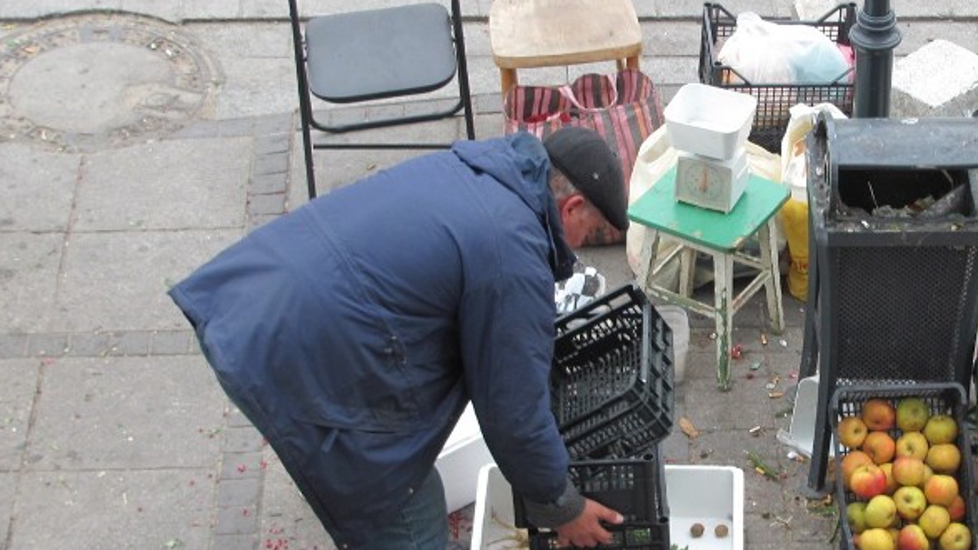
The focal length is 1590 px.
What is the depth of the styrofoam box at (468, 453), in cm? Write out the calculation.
Endpoints: (470, 405), (447, 513)
True span ≈ 36.1 cm
Span in pixels = √((470 - 447)² + (513 - 405)²) = 110 px
Depth = focal length × true span / span in pixels = 1590 × 36.1 / 110 = 521.8 cm
